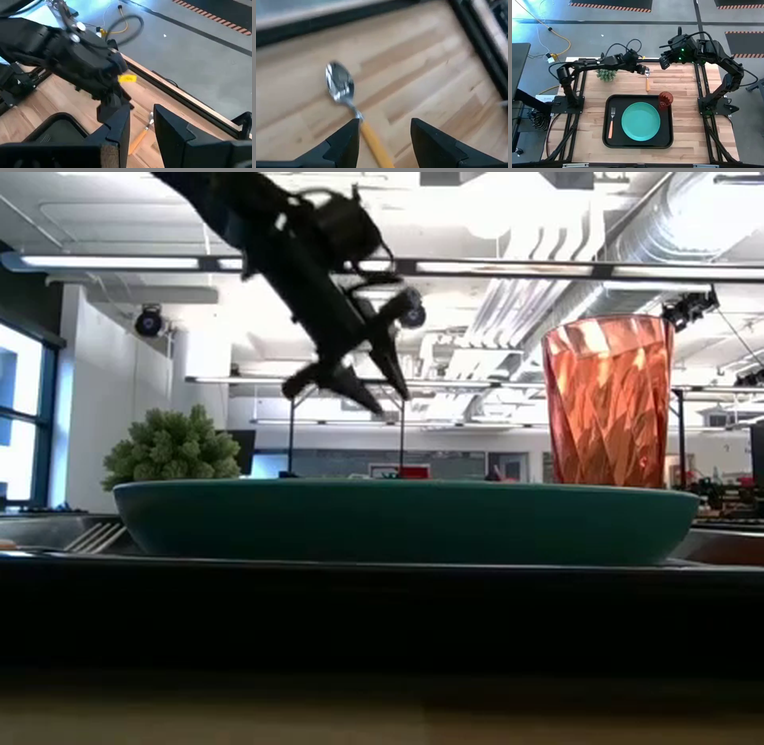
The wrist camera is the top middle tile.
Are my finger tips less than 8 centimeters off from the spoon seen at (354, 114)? Nope
